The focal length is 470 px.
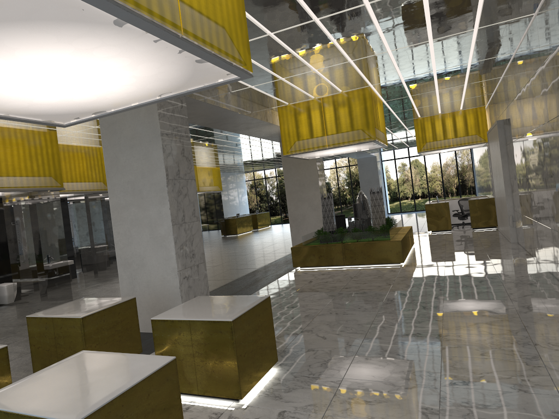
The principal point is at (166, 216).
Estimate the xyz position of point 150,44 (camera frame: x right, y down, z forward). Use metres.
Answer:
(-0.13, -1.53, 4.14)

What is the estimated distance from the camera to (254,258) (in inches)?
868

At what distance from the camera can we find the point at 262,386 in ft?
22.0

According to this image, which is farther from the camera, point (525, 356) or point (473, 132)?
point (473, 132)

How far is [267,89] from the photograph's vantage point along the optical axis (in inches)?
542

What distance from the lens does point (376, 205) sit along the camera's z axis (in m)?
17.8

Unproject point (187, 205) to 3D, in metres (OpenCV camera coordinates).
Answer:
(0.49, -0.26, 10.72)

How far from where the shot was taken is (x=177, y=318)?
21.4 feet

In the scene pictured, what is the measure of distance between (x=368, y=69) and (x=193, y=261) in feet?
24.3

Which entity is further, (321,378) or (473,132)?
(473,132)

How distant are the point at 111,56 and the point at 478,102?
74.2 ft

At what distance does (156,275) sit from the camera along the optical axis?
10.3 m

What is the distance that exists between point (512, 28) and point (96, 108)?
1031 cm

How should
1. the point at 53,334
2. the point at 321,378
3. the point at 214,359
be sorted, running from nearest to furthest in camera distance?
the point at 214,359
the point at 321,378
the point at 53,334

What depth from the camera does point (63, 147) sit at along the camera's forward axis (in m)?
18.6

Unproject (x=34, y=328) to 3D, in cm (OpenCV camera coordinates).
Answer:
(-228, 192, 803)

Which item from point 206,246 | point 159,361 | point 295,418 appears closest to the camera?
point 159,361

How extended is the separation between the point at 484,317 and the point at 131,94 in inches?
305

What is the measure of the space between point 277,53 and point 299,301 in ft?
19.9

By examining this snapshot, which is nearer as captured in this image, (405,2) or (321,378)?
(321,378)

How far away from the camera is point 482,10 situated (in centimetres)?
928

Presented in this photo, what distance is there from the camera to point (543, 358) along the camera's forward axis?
256 inches

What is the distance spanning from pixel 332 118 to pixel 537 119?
5.75 meters
